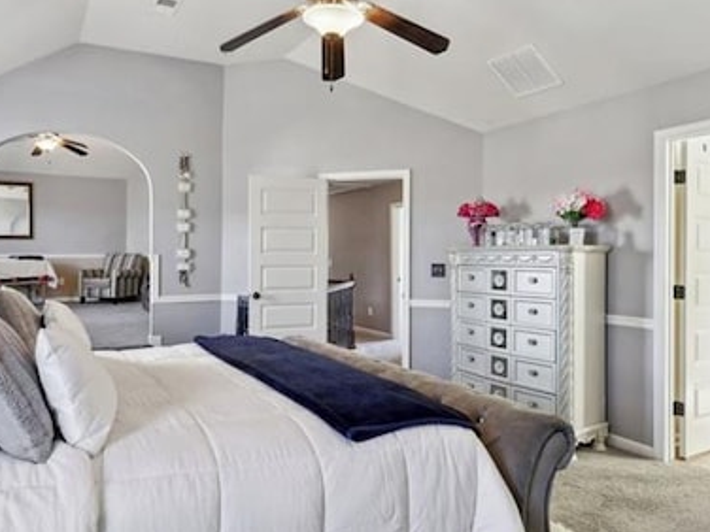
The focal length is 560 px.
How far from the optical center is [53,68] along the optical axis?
4556 millimetres

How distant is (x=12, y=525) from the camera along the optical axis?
1.22 metres

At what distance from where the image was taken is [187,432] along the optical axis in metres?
1.62

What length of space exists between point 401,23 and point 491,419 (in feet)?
5.81

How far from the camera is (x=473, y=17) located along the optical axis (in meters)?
3.88

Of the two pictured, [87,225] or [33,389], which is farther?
[87,225]

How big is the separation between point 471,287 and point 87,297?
25.0 feet

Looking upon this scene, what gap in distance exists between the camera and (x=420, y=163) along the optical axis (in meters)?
5.29

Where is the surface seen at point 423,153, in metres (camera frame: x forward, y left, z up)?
(5.29, -0.62, 1.04)

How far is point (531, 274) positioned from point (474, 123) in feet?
5.65

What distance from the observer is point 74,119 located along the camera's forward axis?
465 centimetres

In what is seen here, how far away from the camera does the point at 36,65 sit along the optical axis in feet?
14.7

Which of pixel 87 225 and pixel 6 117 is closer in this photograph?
pixel 6 117

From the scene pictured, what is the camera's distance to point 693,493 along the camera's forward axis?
3.36 m

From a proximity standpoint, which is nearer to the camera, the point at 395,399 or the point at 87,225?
the point at 395,399

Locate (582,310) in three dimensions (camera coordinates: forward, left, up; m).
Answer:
(4.03, -1.54, -0.30)

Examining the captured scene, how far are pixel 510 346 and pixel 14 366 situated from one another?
136 inches

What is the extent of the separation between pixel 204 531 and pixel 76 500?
32 cm

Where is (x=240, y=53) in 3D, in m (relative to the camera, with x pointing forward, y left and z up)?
(5.01, 1.04, 1.92)

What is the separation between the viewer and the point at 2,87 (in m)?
4.38

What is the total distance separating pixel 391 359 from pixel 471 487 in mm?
5197

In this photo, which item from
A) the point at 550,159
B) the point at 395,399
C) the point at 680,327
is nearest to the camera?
the point at 395,399

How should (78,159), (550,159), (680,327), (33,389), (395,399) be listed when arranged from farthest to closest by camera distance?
(78,159)
(550,159)
(680,327)
(395,399)
(33,389)
